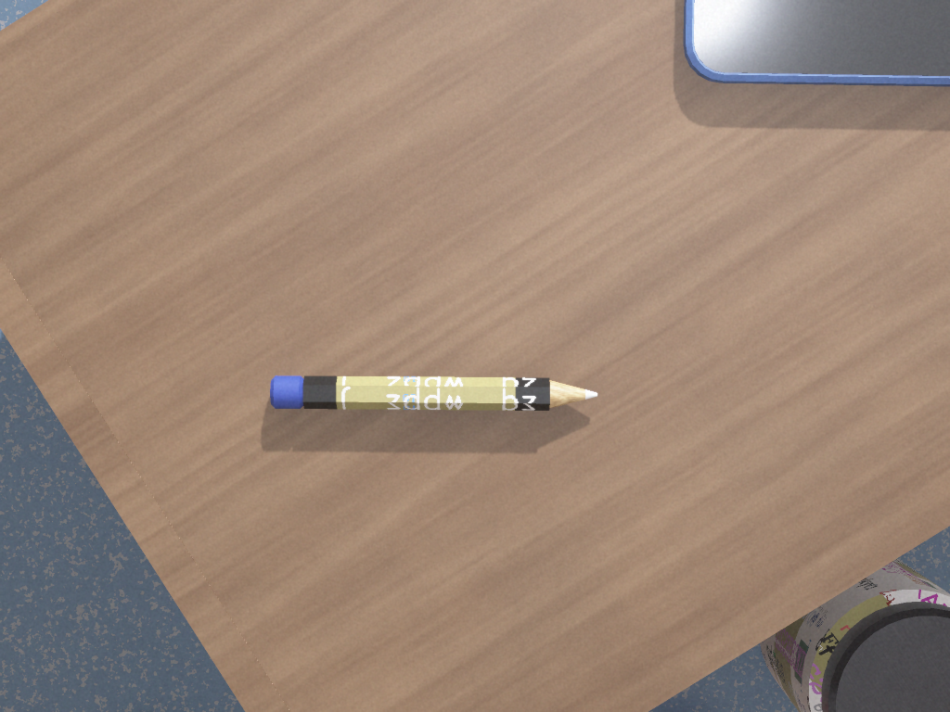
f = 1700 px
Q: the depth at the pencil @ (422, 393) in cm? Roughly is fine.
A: Around 45 centimeters.
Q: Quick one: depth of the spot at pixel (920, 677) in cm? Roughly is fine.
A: Around 54 centimeters.
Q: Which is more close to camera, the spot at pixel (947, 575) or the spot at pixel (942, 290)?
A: The spot at pixel (942, 290).
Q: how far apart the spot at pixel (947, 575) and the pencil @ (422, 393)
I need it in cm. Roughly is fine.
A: Around 30 centimeters.
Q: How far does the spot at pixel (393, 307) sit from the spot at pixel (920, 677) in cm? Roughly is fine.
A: Around 21 centimeters.
